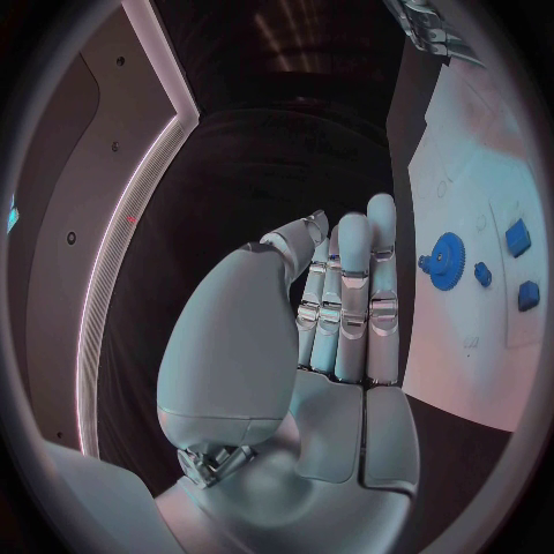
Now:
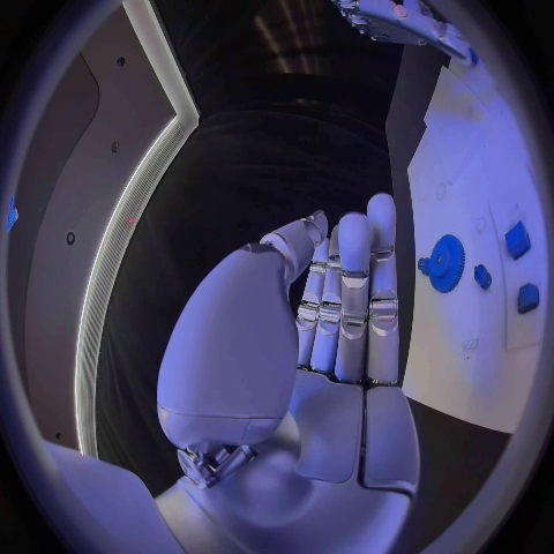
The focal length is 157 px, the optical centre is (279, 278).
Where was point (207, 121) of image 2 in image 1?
[207, 120]
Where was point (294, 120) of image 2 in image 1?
[295, 118]
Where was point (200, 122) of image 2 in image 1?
[200, 121]
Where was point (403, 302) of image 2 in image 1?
[403, 301]
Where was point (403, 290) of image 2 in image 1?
[403, 288]
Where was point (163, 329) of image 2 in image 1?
[164, 328]
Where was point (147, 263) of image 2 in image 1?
[147, 262]
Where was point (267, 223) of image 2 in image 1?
[267, 222]
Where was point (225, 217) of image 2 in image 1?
[226, 216]
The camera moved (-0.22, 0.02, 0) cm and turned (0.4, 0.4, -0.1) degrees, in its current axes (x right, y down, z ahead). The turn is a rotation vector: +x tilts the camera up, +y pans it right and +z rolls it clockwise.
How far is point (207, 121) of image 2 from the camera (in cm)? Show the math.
Same point in image 1: (207, 120)
Lens distortion: too large to triangulate
Depth by eye ~ 104.3 cm
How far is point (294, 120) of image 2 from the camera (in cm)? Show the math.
Same point in image 1: (295, 118)
Lens distortion: small
Corrected for the turn = (295, 118) rotated by (-0.4, -0.4, 0.1) degrees = (294, 120)
Disparity in x = 294 - 294 = 0 px, too small to triangulate
Depth by eye ~ 84.5 cm
